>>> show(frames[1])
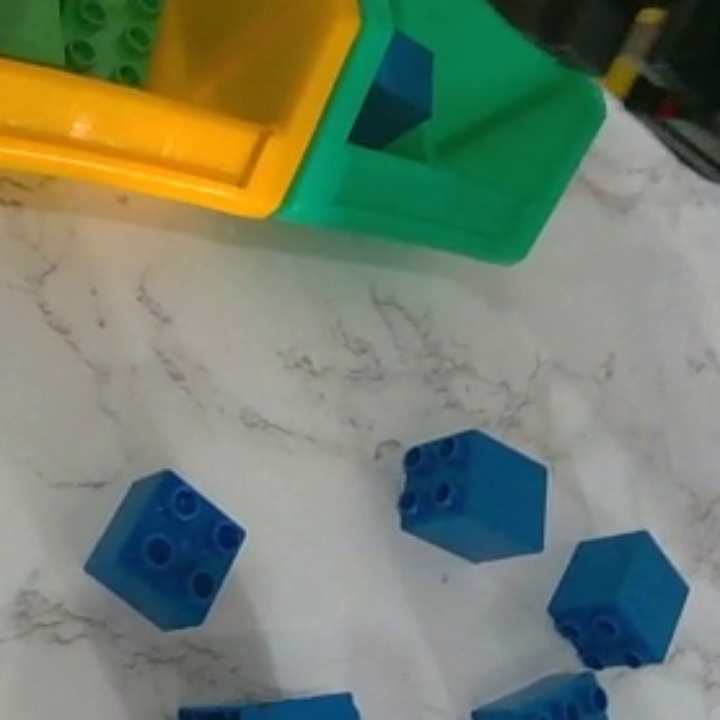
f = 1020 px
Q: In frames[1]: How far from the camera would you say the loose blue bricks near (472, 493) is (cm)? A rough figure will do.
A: approx. 33 cm
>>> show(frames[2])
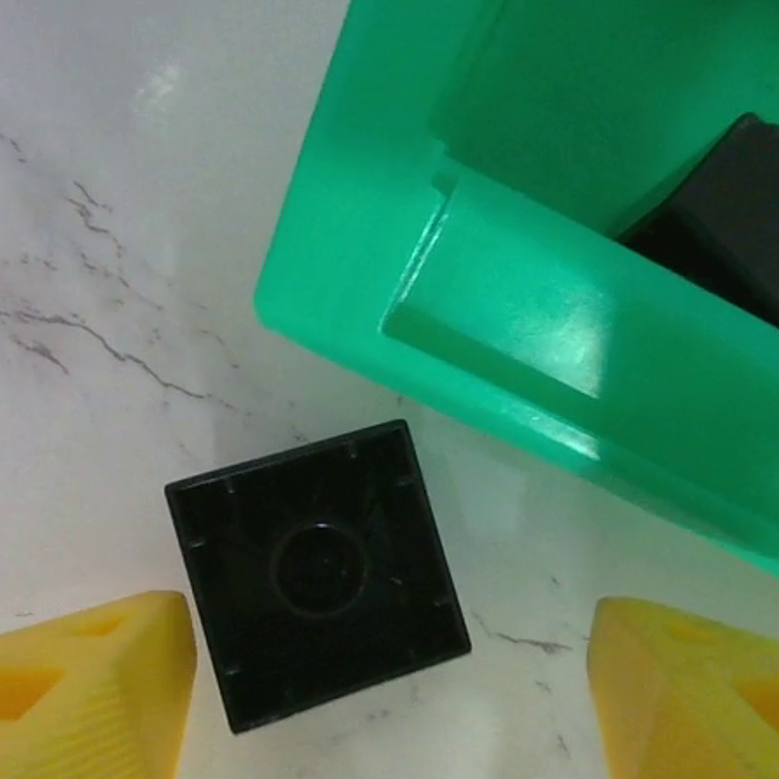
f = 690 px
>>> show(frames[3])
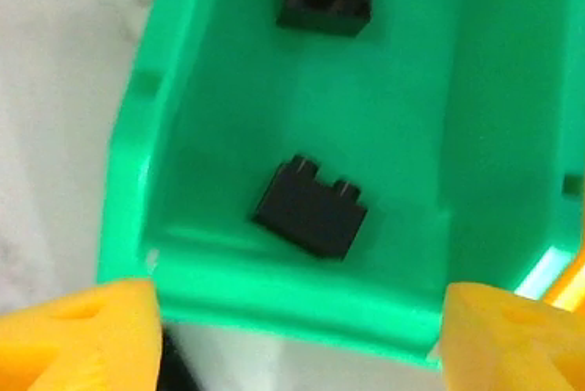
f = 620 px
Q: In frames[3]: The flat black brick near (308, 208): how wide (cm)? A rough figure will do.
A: approx. 2 cm
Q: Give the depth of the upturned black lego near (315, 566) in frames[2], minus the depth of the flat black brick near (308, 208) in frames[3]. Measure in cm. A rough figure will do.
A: -11 cm
